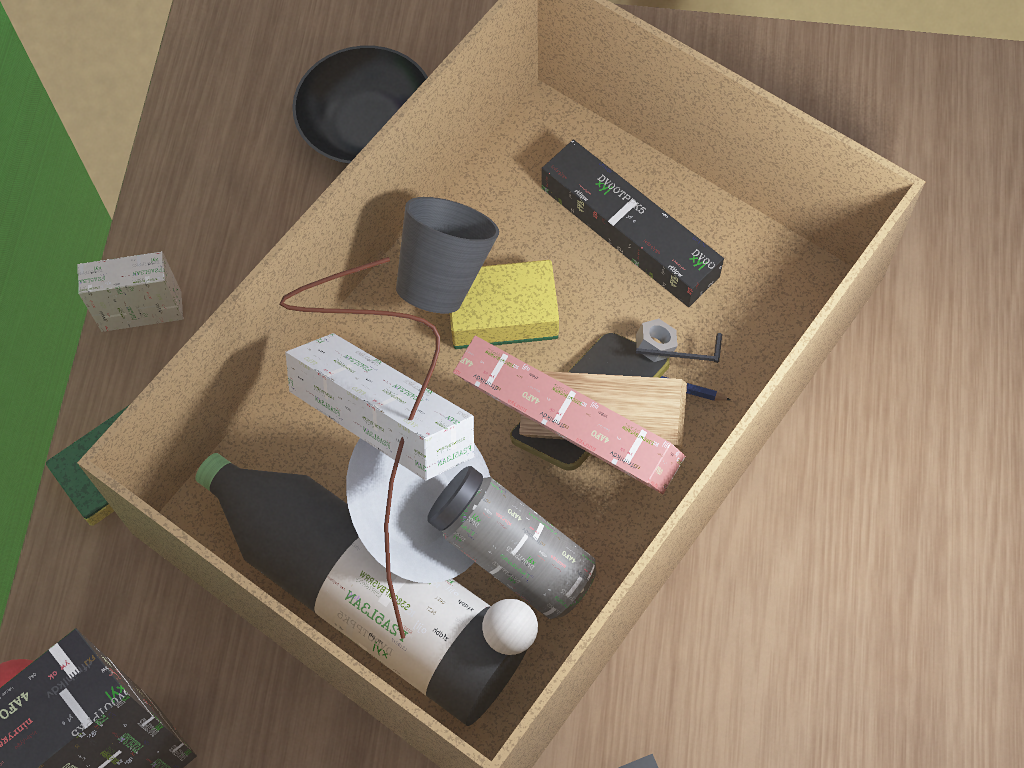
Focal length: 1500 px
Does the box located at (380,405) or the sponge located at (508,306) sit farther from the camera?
the sponge

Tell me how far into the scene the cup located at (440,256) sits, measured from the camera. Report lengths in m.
around 1.27 metres

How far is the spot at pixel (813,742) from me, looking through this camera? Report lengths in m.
around 1.22 metres

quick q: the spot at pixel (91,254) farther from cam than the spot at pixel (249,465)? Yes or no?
yes

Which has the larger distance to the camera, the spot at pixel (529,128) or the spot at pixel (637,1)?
the spot at pixel (637,1)

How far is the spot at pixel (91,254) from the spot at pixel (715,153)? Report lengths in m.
around 1.01 metres

